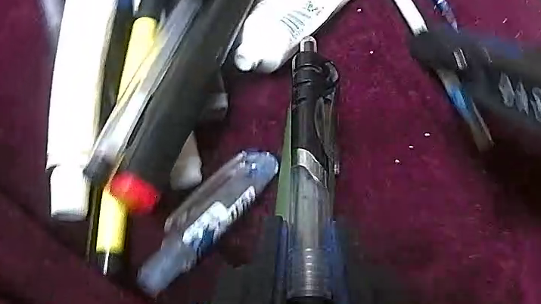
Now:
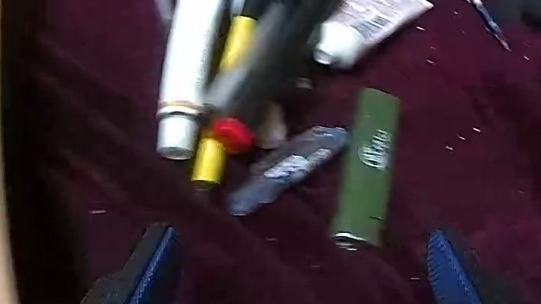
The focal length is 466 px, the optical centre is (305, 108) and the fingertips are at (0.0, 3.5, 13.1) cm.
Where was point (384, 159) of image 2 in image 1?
[318, 194]
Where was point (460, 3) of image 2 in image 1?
out of view
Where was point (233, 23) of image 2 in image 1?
[133, 28]
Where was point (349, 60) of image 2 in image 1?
[275, 61]
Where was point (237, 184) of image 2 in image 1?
[147, 250]
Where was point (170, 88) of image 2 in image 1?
[55, 129]
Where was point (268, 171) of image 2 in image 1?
[183, 231]
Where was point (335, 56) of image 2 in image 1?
[258, 60]
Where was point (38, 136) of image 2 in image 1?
out of view
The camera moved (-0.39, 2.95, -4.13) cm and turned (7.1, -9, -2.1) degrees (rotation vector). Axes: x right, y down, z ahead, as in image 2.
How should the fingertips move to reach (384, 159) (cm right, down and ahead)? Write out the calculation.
Same point in image 1: (318, 194)
Lens distortion: small
With the camera's turn undone = (318, 194) rotated by (-7.1, 9, 2.1) degrees = (389, 259)
Disparity in y = 259 - 159 = 100 px
Pixels from centre = 259 - 108 = 151 px
Depth = (focal length · move down - pixels from centre · move ahead) / disparity = (466 · 2.95 - 151 · (-4.13)) / 100 = (1374.7 - (-623.63)) / 100 = 1998.33 / 100 = 20.0 cm
Right of the camera = (x - centre x) · depth / focal length = (384 - 305) · 20.0 / 466 = 3.4 cm
Down from the camera = (y - centre y) · depth / focal length = (159 - 108) · 20.0 / 466 = 2.2 cm
From the fingertips = (right, down, depth) - fingertips = (3.4, 2.2, 20.0) - (0.0, 3.5, 13.1) = (3.4, -1.3, 6.9) cm
Would closing now pinch that exact spot? no
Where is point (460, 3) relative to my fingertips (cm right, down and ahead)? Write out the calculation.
Same point in image 1: out of view, so can't triangulate
Depth ≈ 30.3 cm
Right of the camera ≈ 10.7 cm
Down from the camera ≈ -7.3 cm
From the fingertips = (right, down, depth) - fingertips = (10.7, -7.3, 30.3) - (0.0, 3.5, 13.1) = (10.7, -10.8, 17.2) cm
Would closing now pinch that exact spot? no
